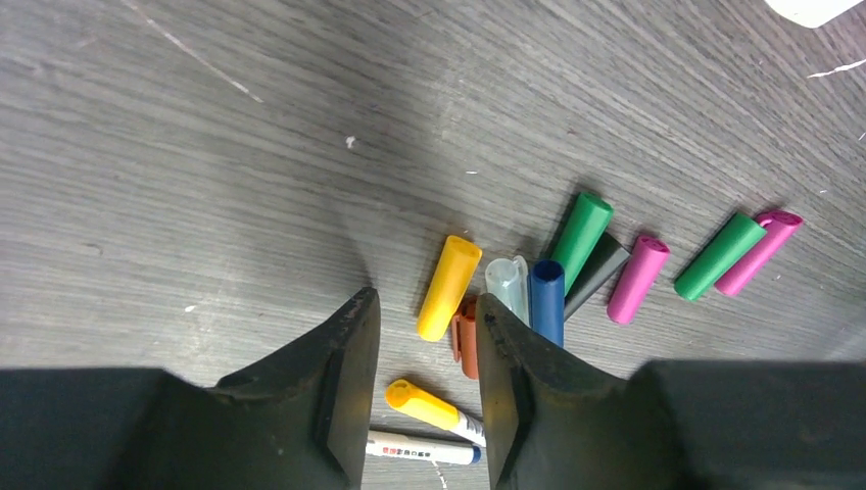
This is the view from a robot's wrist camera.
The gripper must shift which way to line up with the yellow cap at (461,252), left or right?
right
